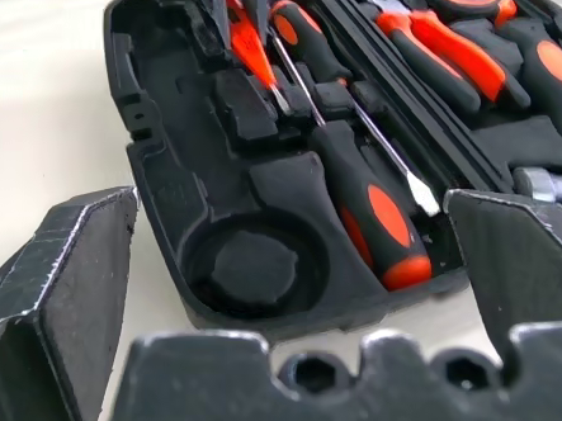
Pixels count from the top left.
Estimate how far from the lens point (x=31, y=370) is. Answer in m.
0.062 m
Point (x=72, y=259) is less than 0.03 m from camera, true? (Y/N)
N
